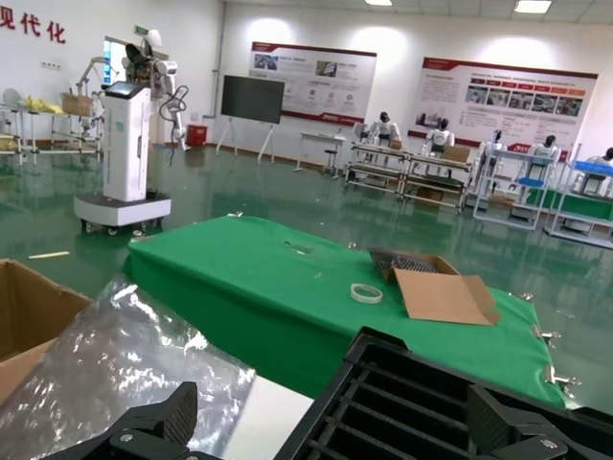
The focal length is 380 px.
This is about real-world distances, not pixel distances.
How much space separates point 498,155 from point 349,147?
101.74 inches

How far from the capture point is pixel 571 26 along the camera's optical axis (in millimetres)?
5848

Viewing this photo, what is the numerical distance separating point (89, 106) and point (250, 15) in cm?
386.3

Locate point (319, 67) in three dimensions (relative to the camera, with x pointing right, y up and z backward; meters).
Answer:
(0.209, 3.175, -7.205)

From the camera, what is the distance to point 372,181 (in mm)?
6915

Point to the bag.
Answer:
(115, 359)

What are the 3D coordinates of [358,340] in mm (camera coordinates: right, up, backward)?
(67, -145, -503)

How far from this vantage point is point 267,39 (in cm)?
743.4

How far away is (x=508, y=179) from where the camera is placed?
5876 millimetres

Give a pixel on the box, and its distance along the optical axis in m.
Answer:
[24, 312], 0.563 m

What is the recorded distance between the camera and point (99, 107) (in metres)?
5.644

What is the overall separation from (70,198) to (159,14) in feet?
15.155

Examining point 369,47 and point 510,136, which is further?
point 369,47

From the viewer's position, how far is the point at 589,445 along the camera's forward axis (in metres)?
0.415

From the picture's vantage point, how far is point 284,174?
690.7cm

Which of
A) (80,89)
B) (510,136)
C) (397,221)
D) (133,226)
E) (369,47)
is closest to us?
(133,226)

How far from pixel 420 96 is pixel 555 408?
704.3 cm

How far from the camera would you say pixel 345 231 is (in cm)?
420.1
